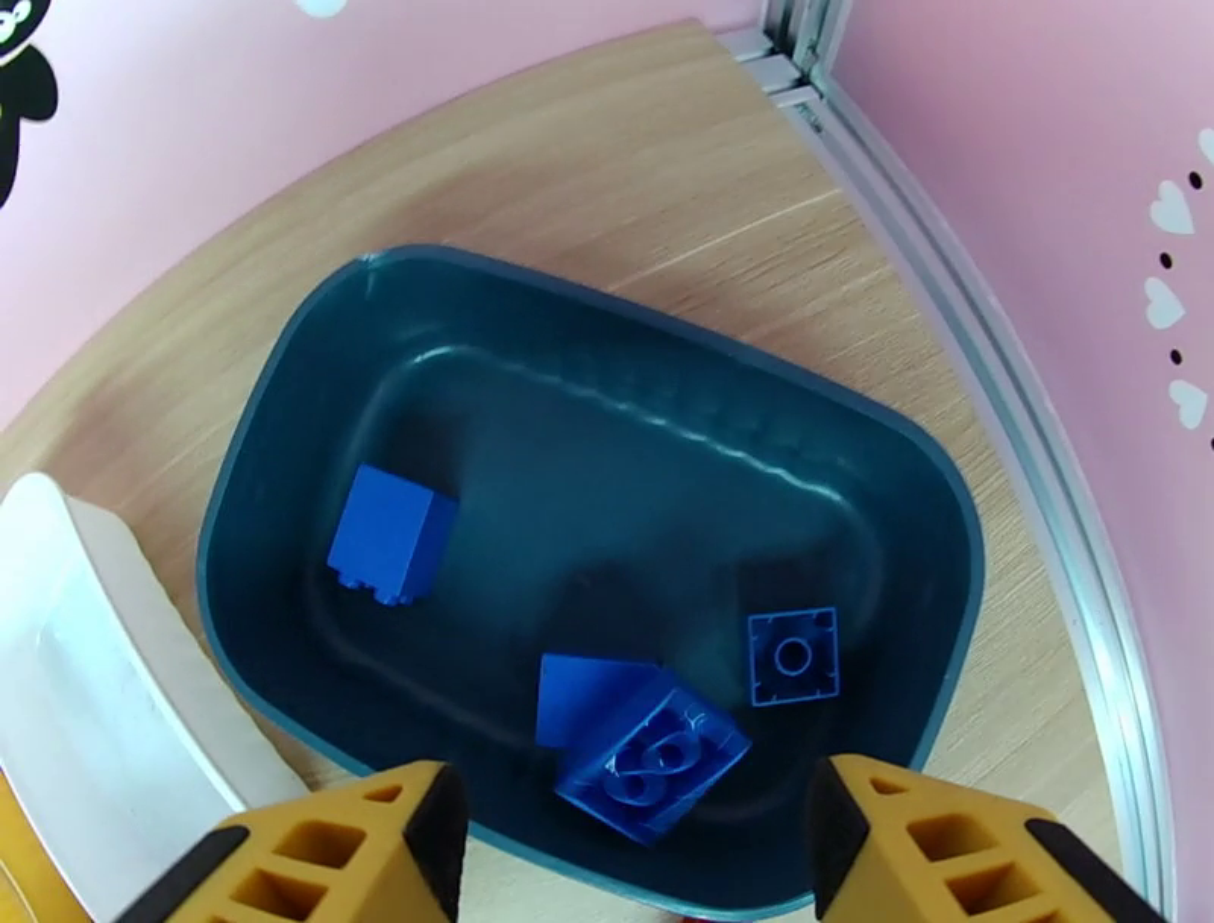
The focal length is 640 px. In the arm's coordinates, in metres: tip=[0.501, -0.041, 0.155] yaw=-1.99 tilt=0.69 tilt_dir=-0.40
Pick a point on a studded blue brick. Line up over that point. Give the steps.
Studded blue brick: at (656, 755)
Where the gripper would land: (640, 712)
Gap right in the picture ≈ 0.004 m
Gap up in the picture ≈ -0.014 m
Picture right, in the arm's axes = (cos(yaw), sin(yaw)) = (cos(-1.99), sin(-1.99)) = (-0.407, -0.913)
Picture up, in the arm's axes = (-sin(yaw), cos(yaw)) = (0.913, -0.407)
Move = gap right × picture right + gap up × picture up = 0.004 × (-0.407, -0.913) + (-0.014) × (0.913, -0.407) = (-0.014, 0.002) m
Goal = tip + move = (0.501, -0.041) + (-0.014, 0.002) = (0.487, -0.039) m
Distance to move = √((-0.014)² + 0.002²) = 0.014 m
Lined up before the move (within 0.02 m)? 0.014 < 0.02, so yes
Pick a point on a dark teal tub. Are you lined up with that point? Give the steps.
Dark teal tub: at (636, 471)
Where the gripper would land: (640, 712)
Gap right in the picture ≈ -0.001 m
Gap up in the picture ≈ 0.083 m
Picture right, in the arm's axes = (cos(yaw), sin(yaw)) = (cos(-1.99), sin(-1.99)) = (-0.407, -0.913)
Picture up, in the arm's axes = (-sin(yaw), cos(yaw)) = (0.913, -0.407)
Move = gap right × picture right + gap up × picture up = -0.001 × (-0.407, -0.913) + 0.083 × (0.913, -0.407) = (0.076, -0.033) m
Goal = tip + move = (0.501, -0.041) + (0.076, -0.033) = (0.577, -0.074) m
Distance to move = √(0.076² + (-0.033)²) = 0.083 m
Lined up (within 0.02 m)? 0.083 ≥ 0.02, so no
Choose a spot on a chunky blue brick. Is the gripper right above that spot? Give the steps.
Chunky blue brick: at (393, 536)
Where the gripper would land: (640, 712)
Gap right in the picture ≈ -0.084 m
Gap up in the picture ≈ 0.054 m
Picture right, in the arm's axes = (cos(yaw), sin(yaw)) = (cos(-1.99), sin(-1.99)) = (-0.407, -0.913)
Picture up, in the arm's axes = (-sin(yaw), cos(yaw)) = (0.913, -0.407)
Move = gap right × picture right + gap up × picture up = -0.084 × (-0.407, -0.913) + 0.054 × (0.913, -0.407) = (0.083, 0.055) m
Goal = tip + move = (0.501, -0.041) + (0.083, 0.055) = (0.584, 0.014) m
Distance to move = √(0.083² + 0.055²) = 0.100 m
Lined up (within 0.02 m)? 0.100 ≥ 0.02, so no
